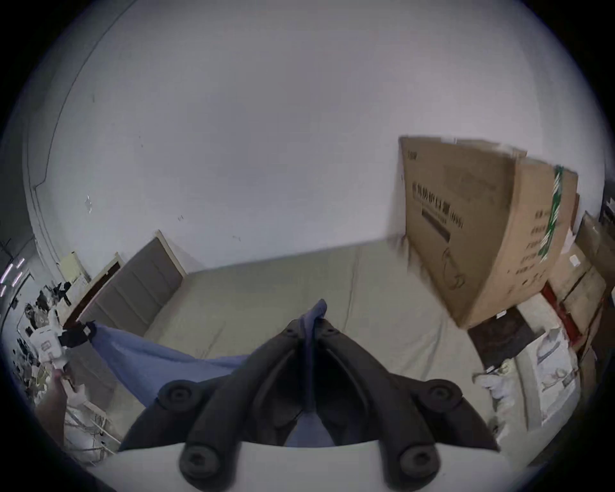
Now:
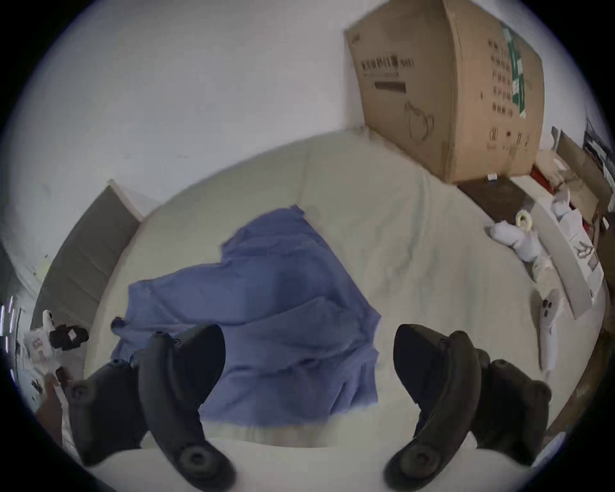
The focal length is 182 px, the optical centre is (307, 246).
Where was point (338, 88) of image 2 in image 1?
[386, 200]
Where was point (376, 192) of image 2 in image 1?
[404, 340]
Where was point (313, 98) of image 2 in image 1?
[363, 208]
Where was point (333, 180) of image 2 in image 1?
[374, 319]
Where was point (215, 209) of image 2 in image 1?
[271, 315]
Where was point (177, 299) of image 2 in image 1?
hidden
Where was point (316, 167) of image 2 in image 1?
[361, 297]
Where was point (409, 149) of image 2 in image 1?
[439, 284]
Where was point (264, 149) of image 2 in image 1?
[312, 248]
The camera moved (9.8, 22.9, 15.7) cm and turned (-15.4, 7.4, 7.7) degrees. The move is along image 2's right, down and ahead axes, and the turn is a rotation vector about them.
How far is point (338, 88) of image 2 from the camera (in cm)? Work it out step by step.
Same point in image 1: (386, 200)
Lens distortion: too large to triangulate
Estimated depth ≈ 61.1 cm
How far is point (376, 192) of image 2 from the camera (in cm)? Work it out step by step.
Same point in image 1: (404, 340)
Lens distortion: too large to triangulate
Estimated depth ≈ 37.6 cm
